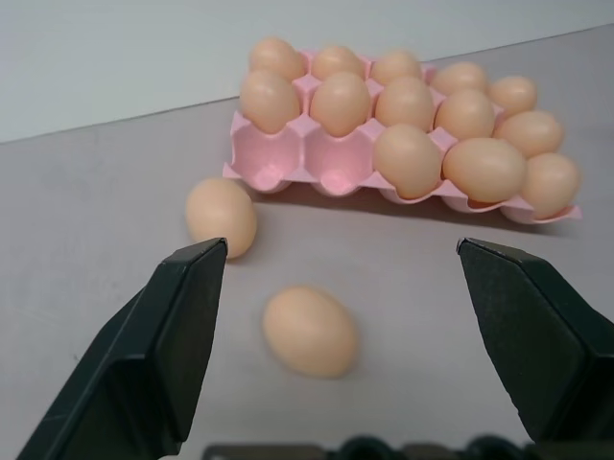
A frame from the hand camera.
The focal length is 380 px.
**Taking depth into account, what's the distance between the egg carton at x=279, y=163 and pixel x=148, y=169, in meters? Return JSON.**
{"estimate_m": 0.090}

**Let me check the distance from pixel x=454, y=68 to pixel x=301, y=178. (Unit: meters) Return JSON.**
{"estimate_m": 0.159}

**i need the depth for pixel x=255, y=241
(Unit: meters) Return JSON.**
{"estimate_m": 0.234}

**Could you tell me how far apart pixel x=140, y=239 and pixel x=373, y=252 really are, in meters? Return JSON.**
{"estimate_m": 0.142}

**Measure pixel x=262, y=75 to pixel x=255, y=241, straight line. (Unit: meters) Return JSON.**
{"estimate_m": 0.113}

